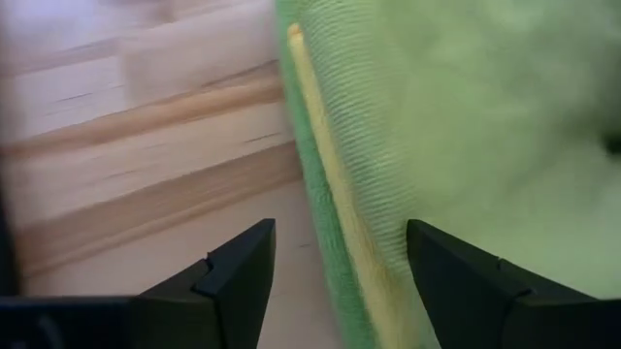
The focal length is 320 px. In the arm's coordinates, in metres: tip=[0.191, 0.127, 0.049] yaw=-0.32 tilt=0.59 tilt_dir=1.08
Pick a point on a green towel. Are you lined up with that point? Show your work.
Green towel: pixel (356, 331)
Spot straight below the gripper: (328, 236)
Gap right in the image: about 0.012 m
Gap up in the image: about -0.040 m
Image right, in the arm's axes = (cos(yaw), sin(yaw)) = (cos(-0.32), sin(-0.32)) = (0.949, -0.315)
Image up, in the arm's axes = (-sin(yaw), cos(yaw)) = (0.315, 0.949)
Move = gap right * image right + gap up * image up = 0.012 * (0.949, -0.315) + (-0.040) * (0.315, 0.949) = (-0.001, -0.042) m
Goal = tip + move = (0.191, 0.127) + (-0.001, -0.042) = (0.190, 0.085) m
Distance to move = sqrt((-0.001)^2 + (-0.042)^2) = 0.042 m
Lined up (within 0.02 m)? 0.042 >= 0.02, so no
